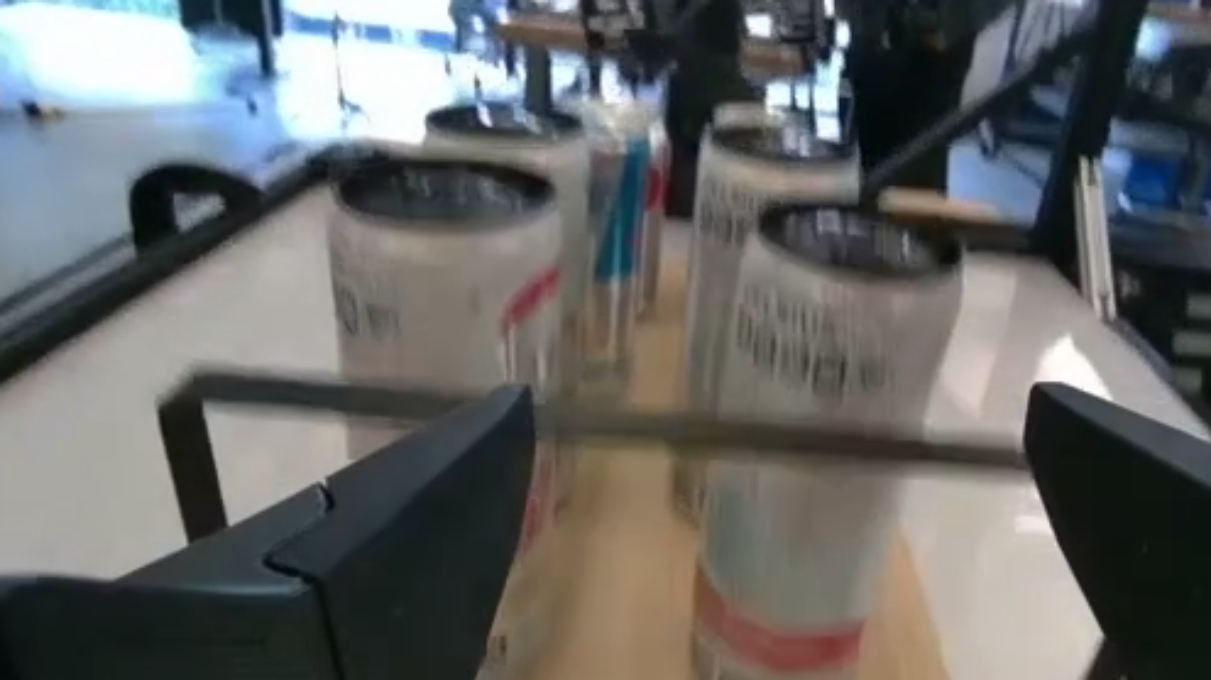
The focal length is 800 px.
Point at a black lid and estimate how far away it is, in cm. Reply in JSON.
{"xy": [845, 238], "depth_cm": 20.4}
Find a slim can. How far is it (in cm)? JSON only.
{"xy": [764, 165], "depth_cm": 26.9}
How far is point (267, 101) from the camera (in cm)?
330.4
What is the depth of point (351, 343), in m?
0.198
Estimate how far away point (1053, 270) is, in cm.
81.3
